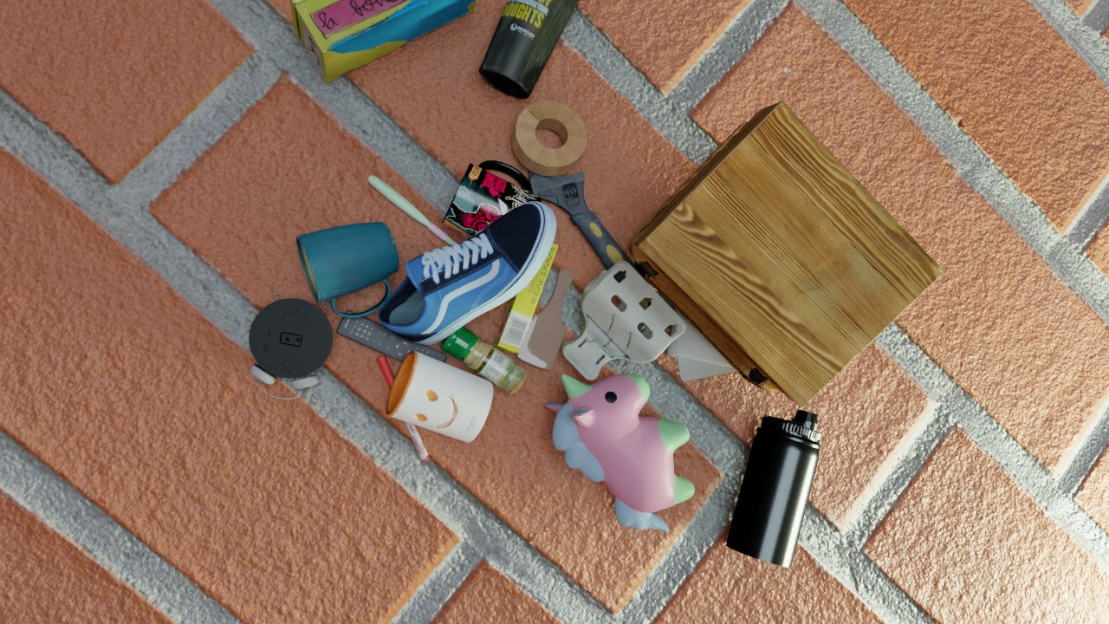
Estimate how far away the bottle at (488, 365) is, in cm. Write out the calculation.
Edge pixels: (447, 337), (522, 385)
Physical size parallel to the image plane ≈ 11.1 cm
Apparent size = √((522 − 447)² + (385 − 337)²) = 89 px
Focal length ≈ 800 px
Distance from the camera = focal length × physical size / apparent size = 800 × 11.1 / 89 = 99.8 cm
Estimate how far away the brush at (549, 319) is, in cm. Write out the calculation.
Edge pixels: (570, 270), (534, 366)
Physical size parallel to the image plane ≈ 13.3 cm
Apparent size = √((570 − 534)² + (366 − 270)²) = 103 px
Distance from the camera = focal length × physical size / apparent size = 800 × 13.3 / 103 = 103.3 cm
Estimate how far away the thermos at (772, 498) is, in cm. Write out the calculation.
Edge pixels: (799, 409), (760, 560)
Physical size parallel to the image plane ≈ 20.5 cm
Apparent size = √((799 − 760)² + (560 − 409)²) = 156 px
Distance from the camera = focal length × physical size / apparent size = 800 × 20.5 / 156 = 105.1 cm
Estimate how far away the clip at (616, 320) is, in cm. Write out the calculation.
Edge pixels: (573, 367), (656, 289)
Physical size parallel to the image plane ≈ 14.7 cm
Apparent size = √((656 − 573)² + (367 − 289)²) = 114 px
Distance from the camera = focal length × physical size / apparent size = 800 × 14.7 / 114 = 103.2 cm
